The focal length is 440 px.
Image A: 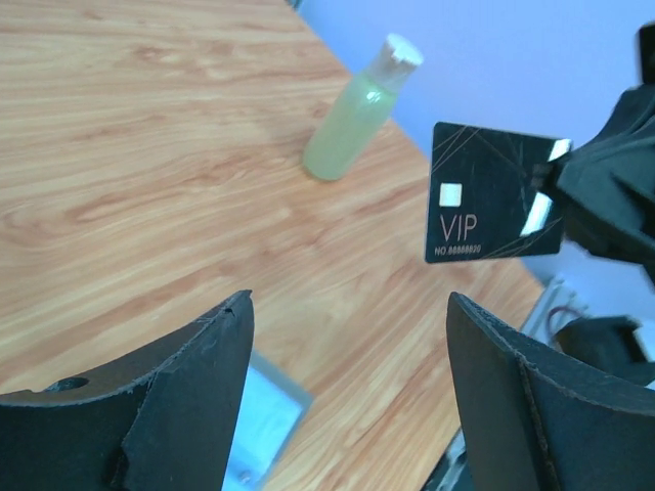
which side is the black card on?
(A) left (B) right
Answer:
B
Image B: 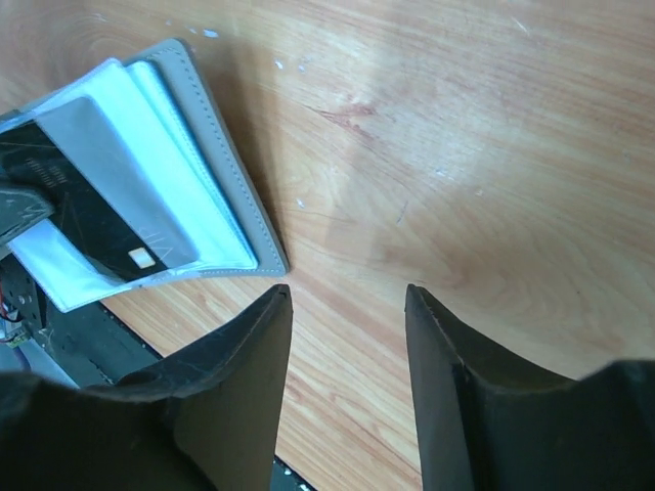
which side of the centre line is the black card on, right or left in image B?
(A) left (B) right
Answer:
A
